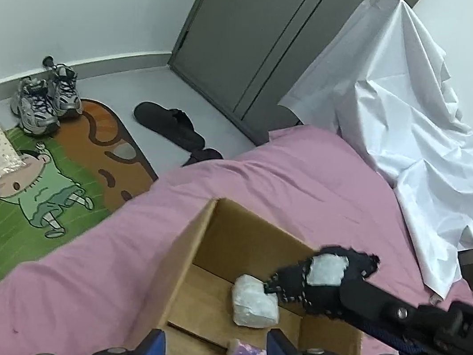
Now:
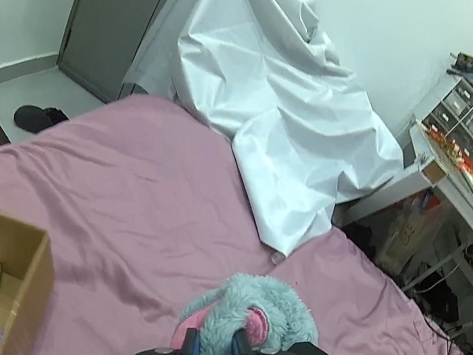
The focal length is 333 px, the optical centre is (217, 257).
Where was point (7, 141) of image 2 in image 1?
[128, 136]
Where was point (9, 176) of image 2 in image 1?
[243, 196]
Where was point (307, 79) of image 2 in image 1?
[441, 134]
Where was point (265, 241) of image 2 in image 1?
[428, 285]
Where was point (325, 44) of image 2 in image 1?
[456, 102]
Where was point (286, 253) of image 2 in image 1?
[443, 296]
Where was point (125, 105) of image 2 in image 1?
[305, 135]
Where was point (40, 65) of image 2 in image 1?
[152, 61]
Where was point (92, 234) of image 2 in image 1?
hidden
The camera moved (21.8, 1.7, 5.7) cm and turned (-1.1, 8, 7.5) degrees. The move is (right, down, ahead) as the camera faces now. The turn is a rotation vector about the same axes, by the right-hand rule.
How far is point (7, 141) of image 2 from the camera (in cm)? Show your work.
Same point in image 1: (128, 136)
Lens distortion: too large to triangulate
Estimated depth ≈ 89.5 cm
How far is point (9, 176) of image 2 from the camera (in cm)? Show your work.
Same point in image 1: (243, 196)
Lens distortion: too large to triangulate
Estimated depth ≈ 33.6 cm
